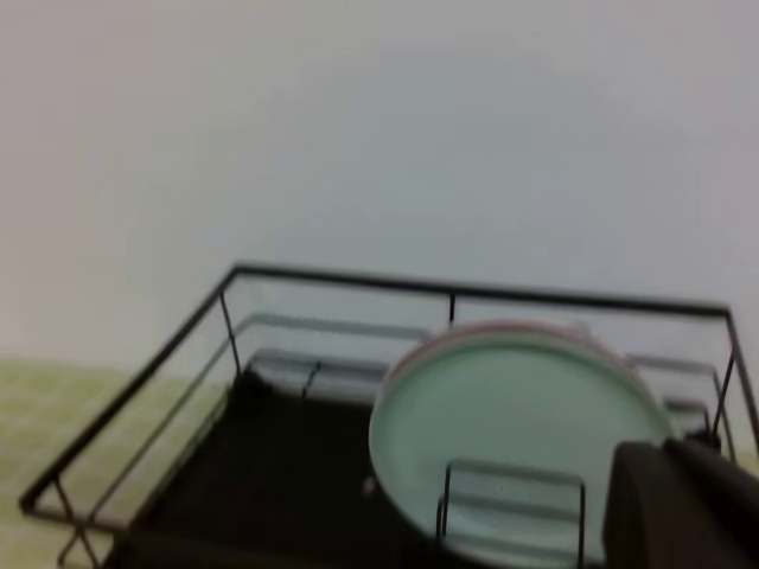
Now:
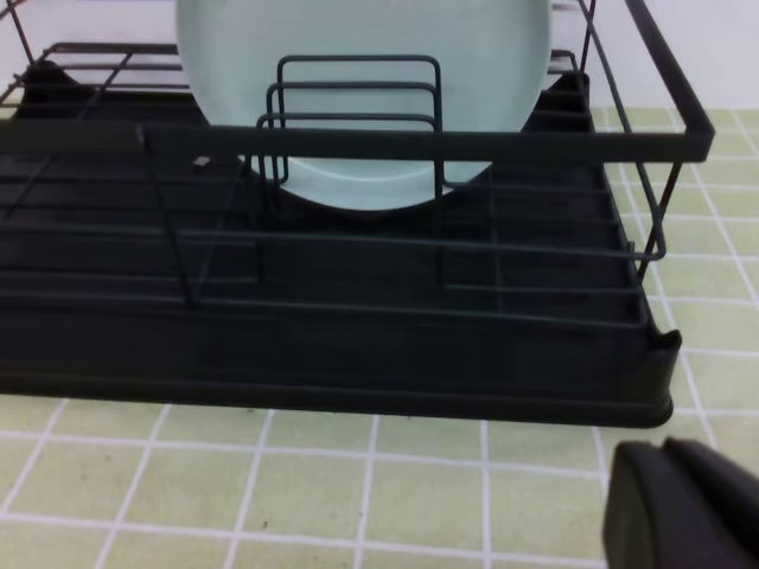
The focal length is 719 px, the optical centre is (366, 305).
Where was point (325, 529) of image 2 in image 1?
out of view
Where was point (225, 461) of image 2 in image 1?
out of view
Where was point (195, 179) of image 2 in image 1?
[365, 516]
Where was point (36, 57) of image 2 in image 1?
[242, 367]
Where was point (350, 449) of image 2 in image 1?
out of view
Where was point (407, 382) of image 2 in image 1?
out of view
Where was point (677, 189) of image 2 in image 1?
out of view
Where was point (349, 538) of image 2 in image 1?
out of view
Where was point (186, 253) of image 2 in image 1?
out of view
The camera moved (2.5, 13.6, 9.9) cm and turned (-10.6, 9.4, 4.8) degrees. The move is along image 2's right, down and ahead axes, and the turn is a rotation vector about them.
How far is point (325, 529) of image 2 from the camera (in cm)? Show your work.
Same point in image 1: out of view, so can't triangulate
Depth by eye ≈ 28.5 cm
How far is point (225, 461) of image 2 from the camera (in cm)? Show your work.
Same point in image 1: out of view, so can't triangulate
Depth by eye ≈ 30.8 cm
